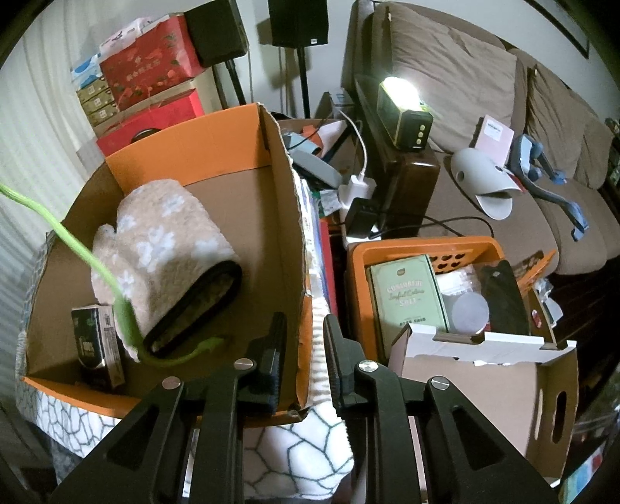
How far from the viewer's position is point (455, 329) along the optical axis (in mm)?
217

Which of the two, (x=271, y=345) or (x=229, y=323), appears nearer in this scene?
(x=271, y=345)

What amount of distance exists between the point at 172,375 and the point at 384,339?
21.0 centimetres

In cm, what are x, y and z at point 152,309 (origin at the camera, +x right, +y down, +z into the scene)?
(-12.2, 4.1, 16.2)

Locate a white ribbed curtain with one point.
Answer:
(35, 128)

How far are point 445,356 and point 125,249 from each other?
0.346m

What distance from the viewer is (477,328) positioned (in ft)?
0.683

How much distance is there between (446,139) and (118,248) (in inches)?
31.87

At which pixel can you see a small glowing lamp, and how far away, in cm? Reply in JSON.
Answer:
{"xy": [403, 113], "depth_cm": 28.9}

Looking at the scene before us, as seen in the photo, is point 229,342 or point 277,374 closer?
point 277,374

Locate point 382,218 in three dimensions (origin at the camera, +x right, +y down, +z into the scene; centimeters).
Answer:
(14.6, -7.3, 42.6)

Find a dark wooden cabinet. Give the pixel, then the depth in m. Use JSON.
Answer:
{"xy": [403, 186], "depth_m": 0.353}

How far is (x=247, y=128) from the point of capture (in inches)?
9.95

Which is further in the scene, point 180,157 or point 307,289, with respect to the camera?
point 180,157

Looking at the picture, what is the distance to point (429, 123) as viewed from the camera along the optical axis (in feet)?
0.958

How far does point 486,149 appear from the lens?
51.7cm

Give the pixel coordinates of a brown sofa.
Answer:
(520, 216)

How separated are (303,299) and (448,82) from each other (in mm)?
781

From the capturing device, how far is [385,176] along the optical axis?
388 millimetres

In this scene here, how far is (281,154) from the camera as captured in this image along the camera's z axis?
0.184m

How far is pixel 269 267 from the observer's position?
214 millimetres
